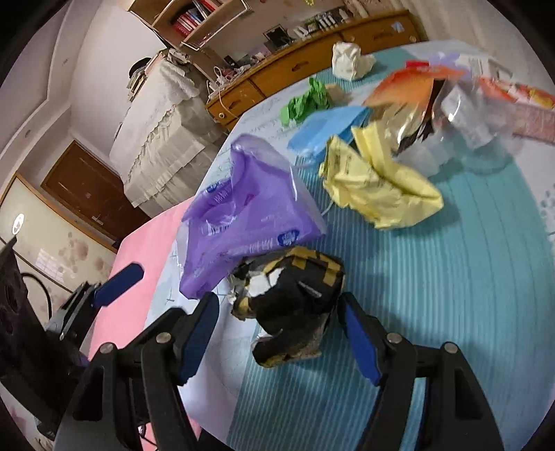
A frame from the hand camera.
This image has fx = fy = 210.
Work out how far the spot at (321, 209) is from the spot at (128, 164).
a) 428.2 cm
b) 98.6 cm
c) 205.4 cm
c) 205.4 cm

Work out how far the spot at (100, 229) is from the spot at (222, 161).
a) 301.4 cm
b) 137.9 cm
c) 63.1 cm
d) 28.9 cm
a) 301.4 cm

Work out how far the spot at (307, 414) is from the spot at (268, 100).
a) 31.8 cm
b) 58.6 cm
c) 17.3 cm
b) 58.6 cm

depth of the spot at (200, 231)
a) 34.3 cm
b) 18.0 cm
b) 18.0 cm

